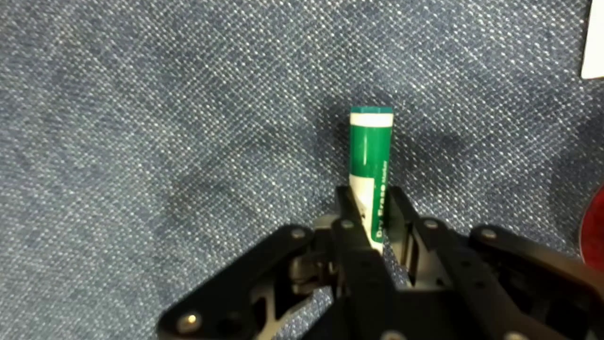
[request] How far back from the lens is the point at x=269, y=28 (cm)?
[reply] 17.4 cm
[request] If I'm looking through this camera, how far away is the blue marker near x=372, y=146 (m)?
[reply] 0.153 m
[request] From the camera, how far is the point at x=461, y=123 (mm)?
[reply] 180 mm
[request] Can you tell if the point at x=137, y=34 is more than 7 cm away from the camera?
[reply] Yes
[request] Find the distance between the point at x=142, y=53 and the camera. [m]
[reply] 0.181 m
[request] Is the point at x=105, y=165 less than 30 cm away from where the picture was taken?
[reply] Yes
